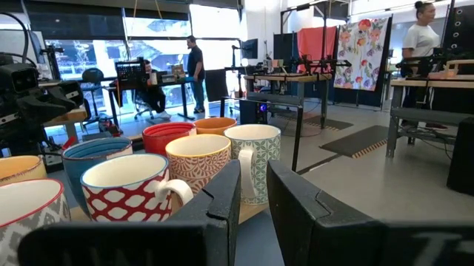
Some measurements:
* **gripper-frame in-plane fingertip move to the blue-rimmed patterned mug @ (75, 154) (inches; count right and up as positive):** -9.0, -3.4
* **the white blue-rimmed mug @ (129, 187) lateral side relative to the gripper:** left
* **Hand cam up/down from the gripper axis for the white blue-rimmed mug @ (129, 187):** down
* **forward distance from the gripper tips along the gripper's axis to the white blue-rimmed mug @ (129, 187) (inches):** 3.8
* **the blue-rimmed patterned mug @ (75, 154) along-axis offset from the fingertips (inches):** 7.7
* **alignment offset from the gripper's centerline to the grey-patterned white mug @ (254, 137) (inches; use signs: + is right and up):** 0.6, -2.9
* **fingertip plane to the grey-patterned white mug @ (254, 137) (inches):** 8.9
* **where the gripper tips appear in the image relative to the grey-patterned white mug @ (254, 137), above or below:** below
